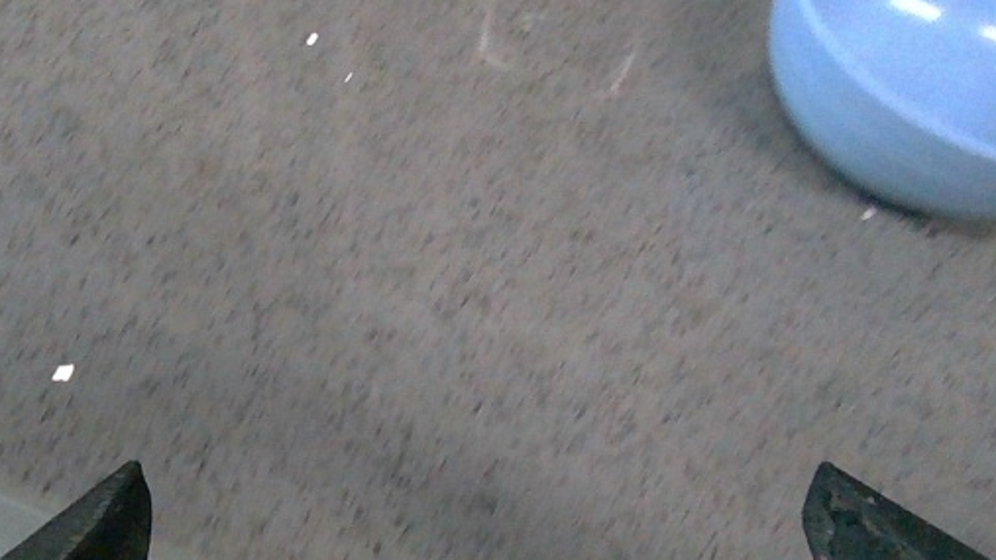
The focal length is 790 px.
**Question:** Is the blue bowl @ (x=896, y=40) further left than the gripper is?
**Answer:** no

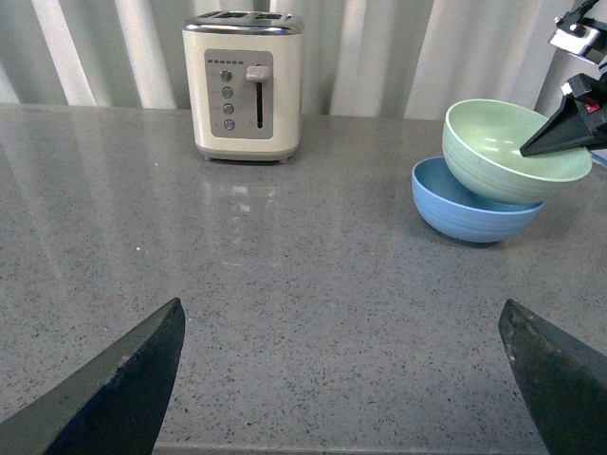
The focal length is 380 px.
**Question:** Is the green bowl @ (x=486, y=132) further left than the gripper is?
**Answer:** no

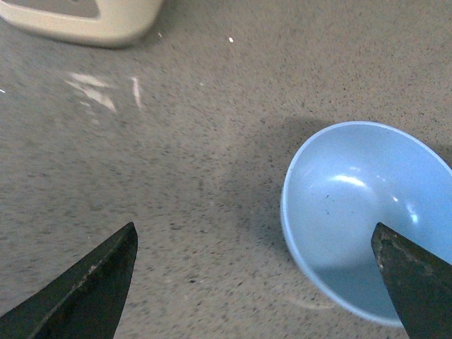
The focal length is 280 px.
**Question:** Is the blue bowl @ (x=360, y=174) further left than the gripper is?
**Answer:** no

